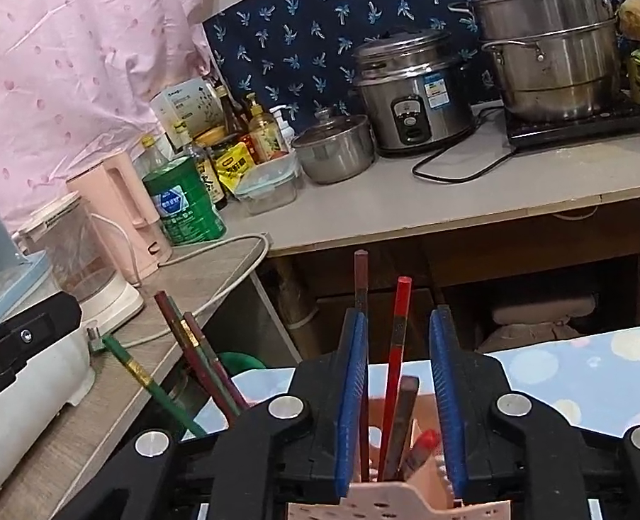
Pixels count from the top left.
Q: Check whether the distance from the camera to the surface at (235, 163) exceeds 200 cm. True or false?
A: False
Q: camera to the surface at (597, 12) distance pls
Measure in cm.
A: 57.6 cm
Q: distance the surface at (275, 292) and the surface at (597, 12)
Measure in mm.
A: 837 mm
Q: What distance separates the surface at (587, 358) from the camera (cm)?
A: 36.5 cm
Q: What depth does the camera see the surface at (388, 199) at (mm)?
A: 798 mm
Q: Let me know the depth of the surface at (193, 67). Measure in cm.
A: 124.1 cm
